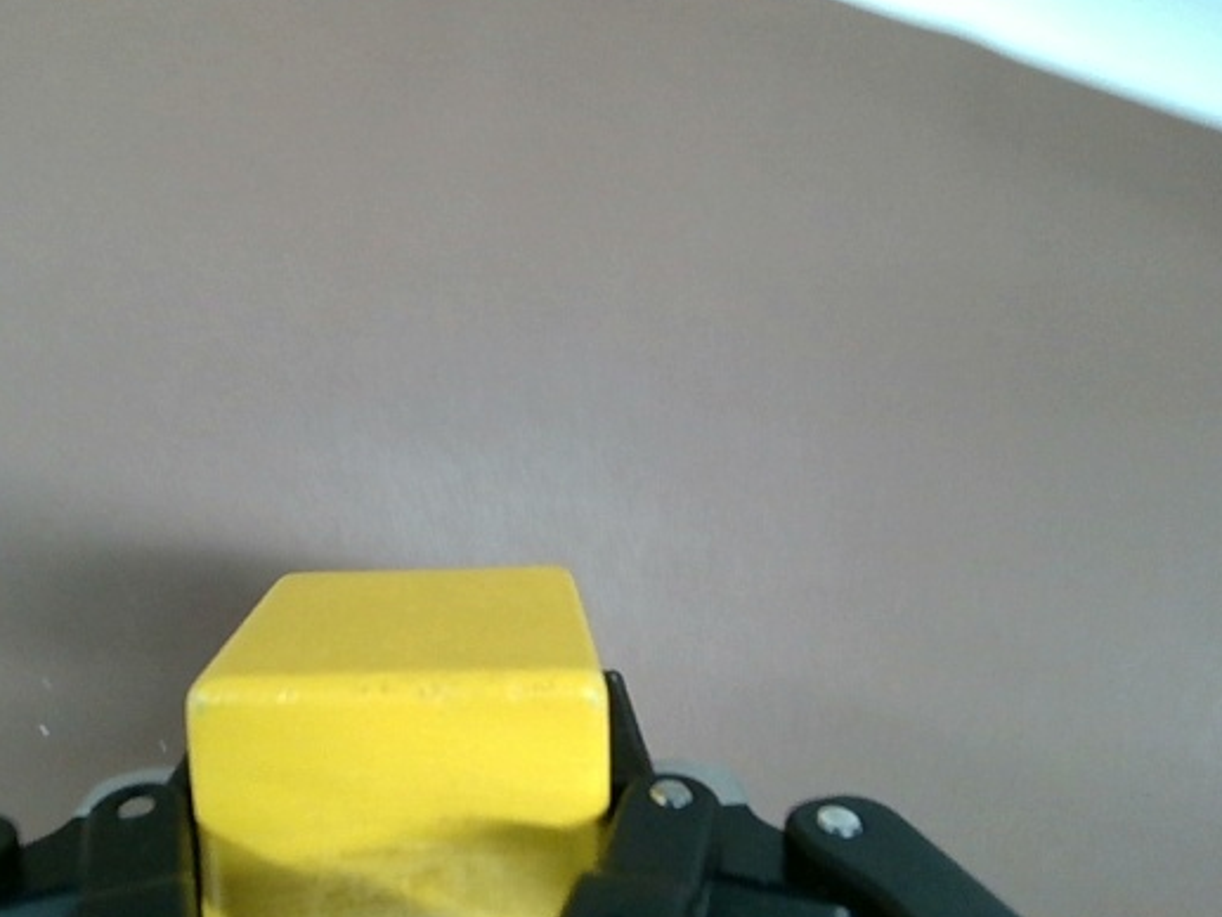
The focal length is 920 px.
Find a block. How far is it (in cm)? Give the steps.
Position in the image: (398, 731)
Edges: (193, 784), (609, 774)
Size in the image = √((609 - 193)² + (784 - 774)²) = 416 px
True size ≈ 5.2 cm
Distance = focal length · true size / size in the image = 920 · 5.2 / 416 = 11.5 cm
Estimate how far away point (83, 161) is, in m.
0.324
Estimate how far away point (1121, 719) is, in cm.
34.8
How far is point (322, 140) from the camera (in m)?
0.339
